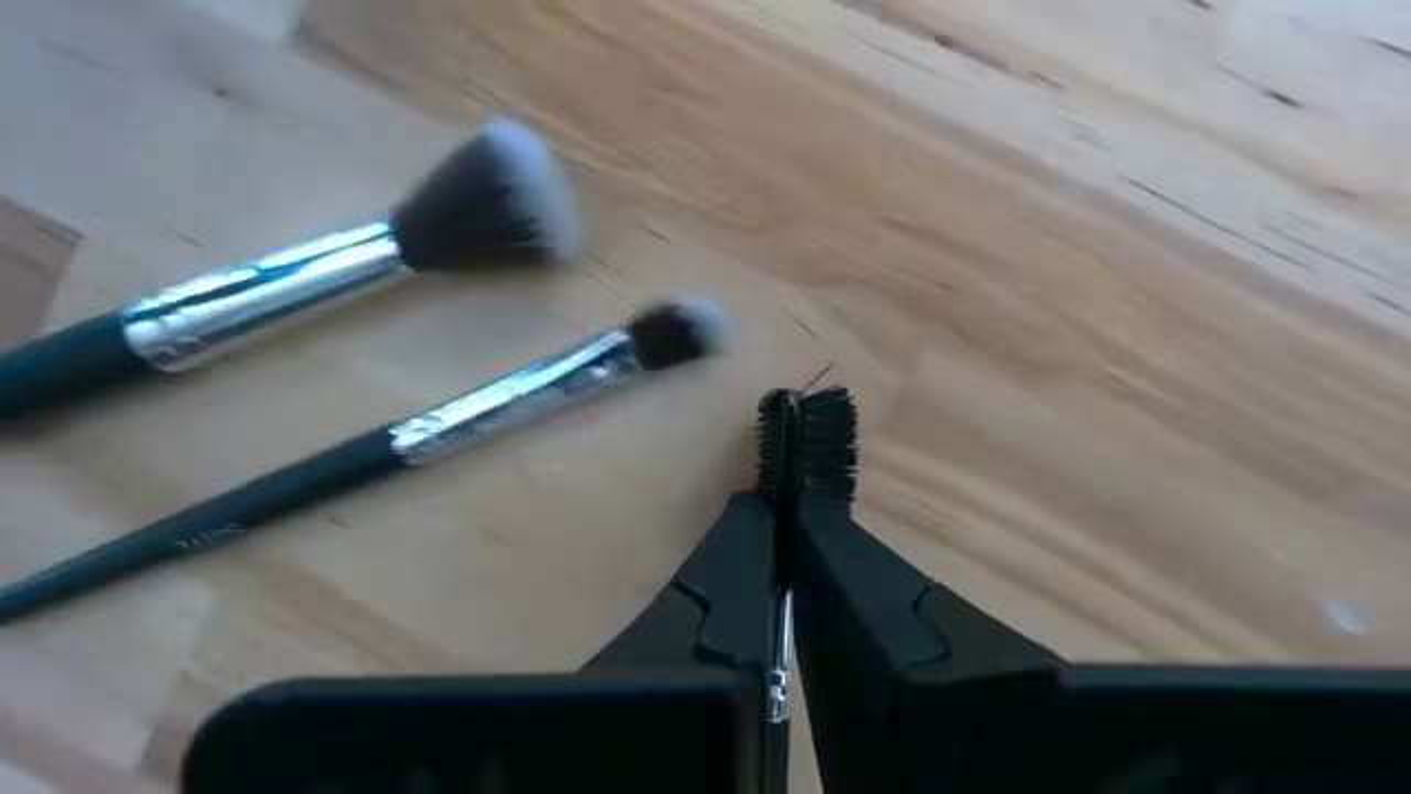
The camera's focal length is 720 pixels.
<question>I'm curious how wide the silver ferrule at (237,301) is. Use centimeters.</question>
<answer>Approx. 1.0 centimeters</answer>
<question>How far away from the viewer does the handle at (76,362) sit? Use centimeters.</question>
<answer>Approx. 11.0 centimeters</answer>
